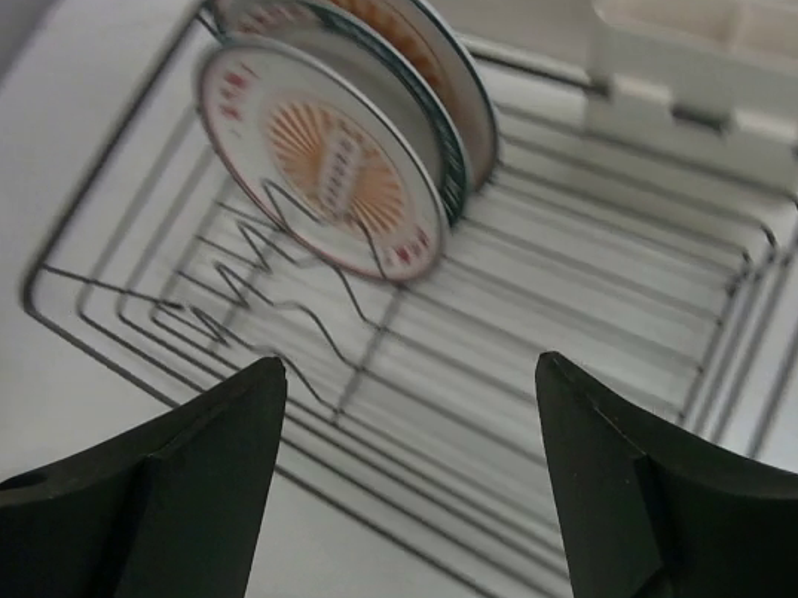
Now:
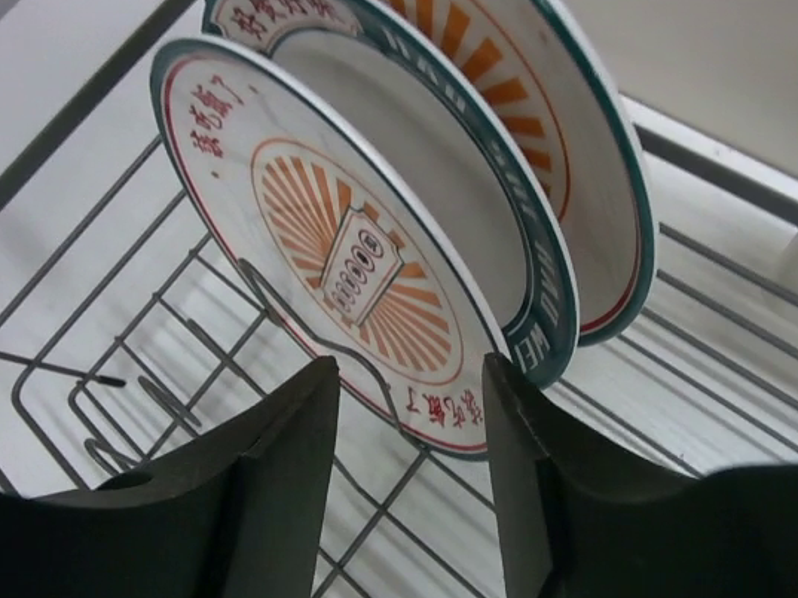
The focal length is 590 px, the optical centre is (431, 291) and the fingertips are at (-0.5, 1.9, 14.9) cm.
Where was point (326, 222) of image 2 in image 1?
[315, 143]
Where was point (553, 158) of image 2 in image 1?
[438, 77]
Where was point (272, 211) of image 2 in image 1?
[277, 149]
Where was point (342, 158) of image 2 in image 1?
[322, 92]
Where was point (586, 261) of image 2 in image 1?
[468, 137]
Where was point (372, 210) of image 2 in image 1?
[343, 122]
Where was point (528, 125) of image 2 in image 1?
[421, 61]
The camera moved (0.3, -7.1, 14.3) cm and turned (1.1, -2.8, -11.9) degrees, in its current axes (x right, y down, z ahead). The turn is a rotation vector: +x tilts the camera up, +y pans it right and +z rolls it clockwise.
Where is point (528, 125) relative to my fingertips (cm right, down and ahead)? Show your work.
Same point in image 1: (421, 61)
Lens distortion: too large to triangulate
Depth by eye ~ 16.8 cm
Right of the camera = (x - centre x) * depth / focal length = (528 - 431) * 16.8 / 590 = 2.8 cm
Down from the camera = (y - centre y) * depth / focal length = (125 - 291) * 16.8 / 590 = -4.7 cm
Offset = (right, down, depth) - fingertips = (2.8, -4.7, 16.8) - (-0.5, 1.9, 14.9) = (3.3, -6.6, 1.9) cm
Is that point where the fingertips would close? no
